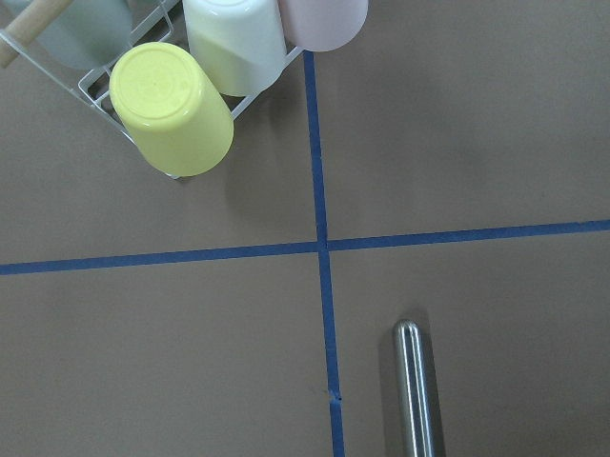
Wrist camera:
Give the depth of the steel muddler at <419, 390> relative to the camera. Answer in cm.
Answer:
Approximately 37.4 centimeters.
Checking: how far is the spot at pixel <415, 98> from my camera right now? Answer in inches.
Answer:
The depth is 16.5 inches.
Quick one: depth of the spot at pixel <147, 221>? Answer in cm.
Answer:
Estimated at 41.6 centimeters.
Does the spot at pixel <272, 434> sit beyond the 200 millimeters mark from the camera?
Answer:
Yep.
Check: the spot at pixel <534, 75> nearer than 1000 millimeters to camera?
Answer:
Yep.
